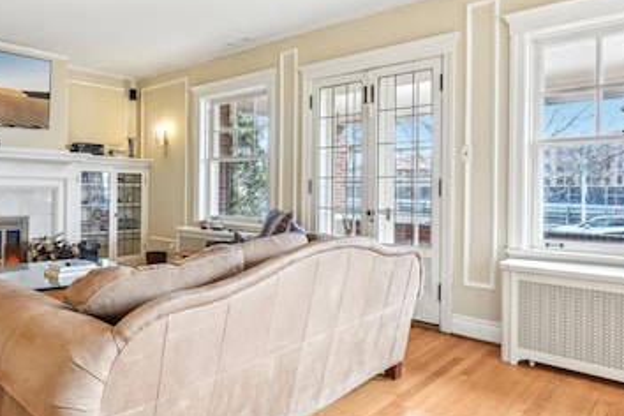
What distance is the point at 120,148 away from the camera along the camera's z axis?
19.9 feet

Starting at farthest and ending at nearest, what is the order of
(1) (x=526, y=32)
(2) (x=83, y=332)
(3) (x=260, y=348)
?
1. (1) (x=526, y=32)
2. (3) (x=260, y=348)
3. (2) (x=83, y=332)

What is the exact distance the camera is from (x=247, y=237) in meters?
5.00

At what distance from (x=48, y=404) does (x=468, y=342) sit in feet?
10.4

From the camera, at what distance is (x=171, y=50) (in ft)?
16.8

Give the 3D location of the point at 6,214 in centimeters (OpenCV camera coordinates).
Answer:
(-318, 7, 460)

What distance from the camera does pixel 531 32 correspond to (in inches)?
142

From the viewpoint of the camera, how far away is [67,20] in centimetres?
403

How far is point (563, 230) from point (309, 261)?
238cm

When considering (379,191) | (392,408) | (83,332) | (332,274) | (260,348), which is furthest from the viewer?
(379,191)

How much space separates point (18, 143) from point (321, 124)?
10.5 feet

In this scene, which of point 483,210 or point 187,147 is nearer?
point 483,210

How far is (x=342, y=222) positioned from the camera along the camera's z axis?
4528 millimetres

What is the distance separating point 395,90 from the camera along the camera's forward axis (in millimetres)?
4199

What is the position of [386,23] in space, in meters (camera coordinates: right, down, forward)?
(0.59, -1.54, 4.22)

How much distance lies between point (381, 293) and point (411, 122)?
1.96 meters

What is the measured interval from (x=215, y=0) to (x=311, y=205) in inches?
78.4

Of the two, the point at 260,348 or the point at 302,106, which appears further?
the point at 302,106

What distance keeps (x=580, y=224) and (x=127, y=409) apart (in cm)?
321

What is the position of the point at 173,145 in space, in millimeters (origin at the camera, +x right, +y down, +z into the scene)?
(-1740, -784, 5872)

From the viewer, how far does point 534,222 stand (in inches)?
146

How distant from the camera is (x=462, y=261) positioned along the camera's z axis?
3.93 m

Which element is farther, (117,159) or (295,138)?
(117,159)
